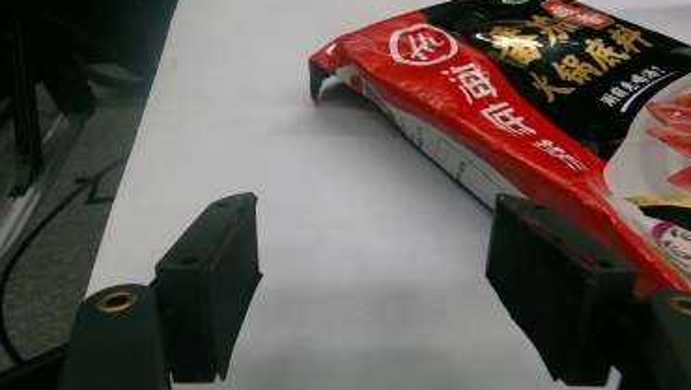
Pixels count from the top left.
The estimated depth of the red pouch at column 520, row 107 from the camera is 15.4 centimeters.
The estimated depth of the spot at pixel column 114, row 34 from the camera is 119.0 centimeters.
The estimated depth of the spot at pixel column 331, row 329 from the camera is 12.4 centimeters.
